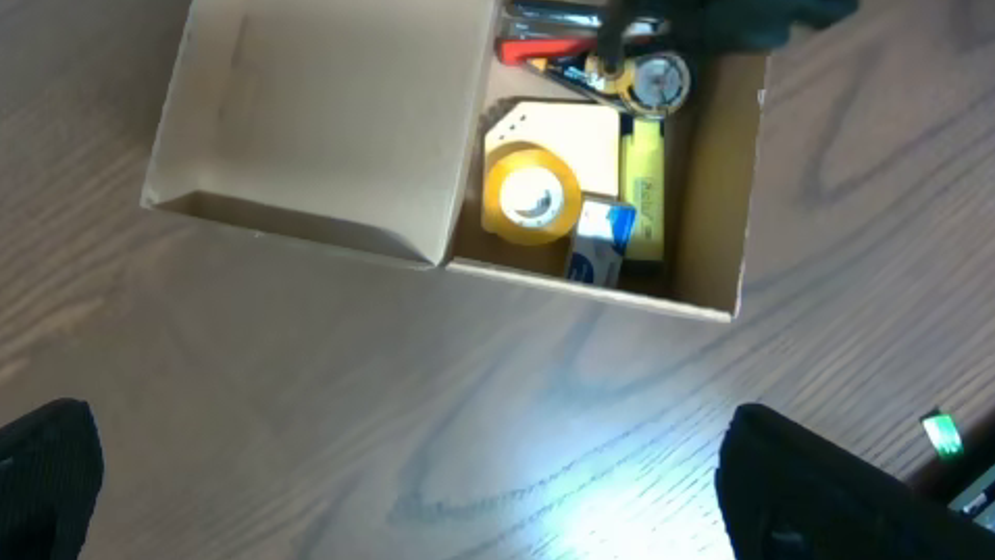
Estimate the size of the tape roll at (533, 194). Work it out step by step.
Real size ≈ 5.6 cm
Opposite edges: (483, 196), (581, 196)
Size in the image = 581 − 483 = 98 px
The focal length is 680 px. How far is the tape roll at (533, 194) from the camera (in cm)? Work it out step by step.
Depth = focal length × real size / size in the image = 680 × 5.6 / 98 = 38.9 cm
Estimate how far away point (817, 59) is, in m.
0.42
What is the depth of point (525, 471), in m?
0.40
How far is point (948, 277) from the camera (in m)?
0.39
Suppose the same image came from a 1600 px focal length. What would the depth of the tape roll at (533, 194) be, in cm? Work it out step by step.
Depth = focal length × real size / size in the image = 1600 × 5.6 / 98 = 91.4 cm
